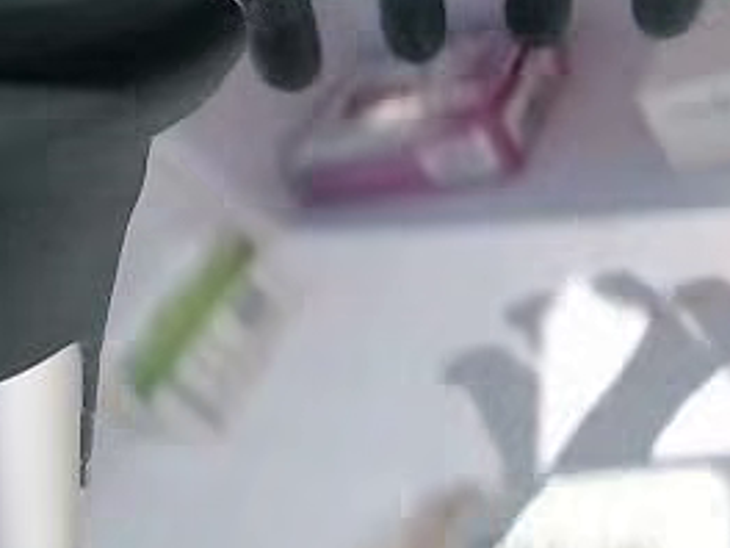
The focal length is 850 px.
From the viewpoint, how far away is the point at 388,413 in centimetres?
28.1

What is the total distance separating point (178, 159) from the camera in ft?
1.123

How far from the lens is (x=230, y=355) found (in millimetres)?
326

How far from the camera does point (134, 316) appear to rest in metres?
0.336

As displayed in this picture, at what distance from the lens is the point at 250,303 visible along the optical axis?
1.099 feet

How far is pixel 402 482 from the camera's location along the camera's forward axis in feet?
0.862

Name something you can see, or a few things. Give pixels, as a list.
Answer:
- pink box (421, 123)

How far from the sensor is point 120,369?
33.4 centimetres
